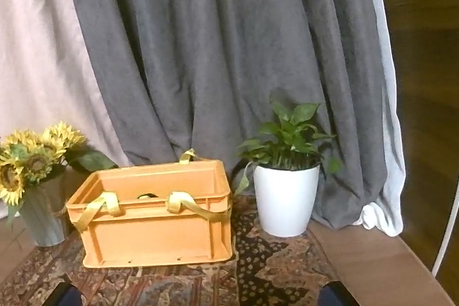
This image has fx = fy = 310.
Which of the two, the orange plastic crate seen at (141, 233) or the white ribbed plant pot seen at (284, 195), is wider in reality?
The orange plastic crate
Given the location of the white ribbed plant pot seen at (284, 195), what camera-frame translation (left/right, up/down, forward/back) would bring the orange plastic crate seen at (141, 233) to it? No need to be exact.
27 cm right, 7 cm up, 4 cm forward
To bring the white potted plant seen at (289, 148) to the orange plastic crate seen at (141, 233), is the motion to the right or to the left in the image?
Left
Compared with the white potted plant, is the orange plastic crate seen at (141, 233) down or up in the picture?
Down
